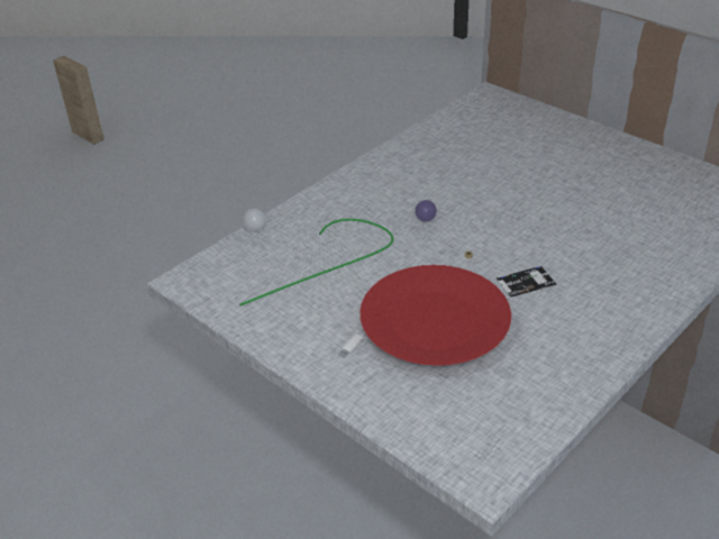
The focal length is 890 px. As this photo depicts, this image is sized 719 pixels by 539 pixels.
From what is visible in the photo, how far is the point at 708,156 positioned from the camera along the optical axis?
174.1cm

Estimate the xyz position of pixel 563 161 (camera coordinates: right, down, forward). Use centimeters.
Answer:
(40.5, -21.5, 176.9)

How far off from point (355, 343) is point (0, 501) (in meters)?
1.157

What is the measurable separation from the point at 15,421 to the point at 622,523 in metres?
1.490

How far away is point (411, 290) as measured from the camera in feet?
4.805

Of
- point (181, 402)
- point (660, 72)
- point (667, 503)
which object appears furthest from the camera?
point (181, 402)

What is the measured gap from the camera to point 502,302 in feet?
4.642

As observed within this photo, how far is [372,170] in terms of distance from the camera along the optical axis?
1.766 m

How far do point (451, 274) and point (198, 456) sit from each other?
3.171 ft

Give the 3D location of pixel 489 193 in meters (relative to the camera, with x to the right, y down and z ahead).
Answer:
(0.246, -0.144, 1.689)

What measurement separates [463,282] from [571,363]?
0.757 feet

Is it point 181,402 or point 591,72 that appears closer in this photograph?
point 591,72

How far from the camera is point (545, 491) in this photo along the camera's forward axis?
203.5 centimetres

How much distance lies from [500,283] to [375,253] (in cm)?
22.4

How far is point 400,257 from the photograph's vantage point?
1545 millimetres

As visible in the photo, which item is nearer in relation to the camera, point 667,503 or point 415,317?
point 415,317

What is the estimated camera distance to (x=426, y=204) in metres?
1.599

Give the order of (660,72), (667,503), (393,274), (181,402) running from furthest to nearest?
1. (181,402)
2. (667,503)
3. (660,72)
4. (393,274)

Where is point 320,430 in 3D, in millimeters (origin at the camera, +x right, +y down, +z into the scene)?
(-96, 397, 2198)

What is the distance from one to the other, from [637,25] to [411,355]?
33.03 inches

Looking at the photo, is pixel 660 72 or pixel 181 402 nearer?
pixel 660 72

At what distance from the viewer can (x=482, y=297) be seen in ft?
4.720

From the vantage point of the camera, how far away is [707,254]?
1524 mm
